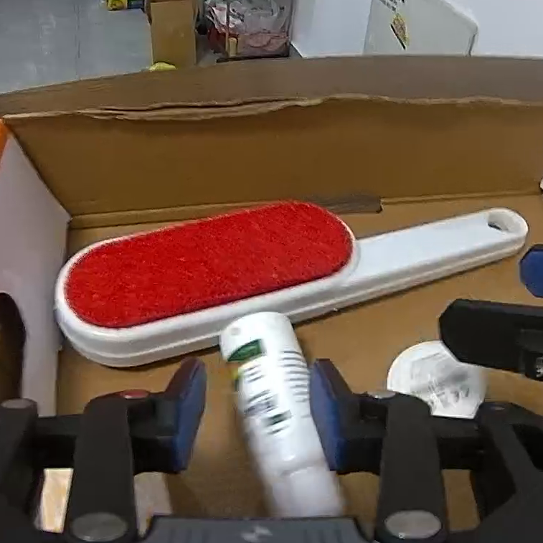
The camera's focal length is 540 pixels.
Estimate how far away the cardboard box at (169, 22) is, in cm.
188.4
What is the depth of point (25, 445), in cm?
8.2
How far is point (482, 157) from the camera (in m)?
0.28
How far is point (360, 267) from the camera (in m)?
0.22
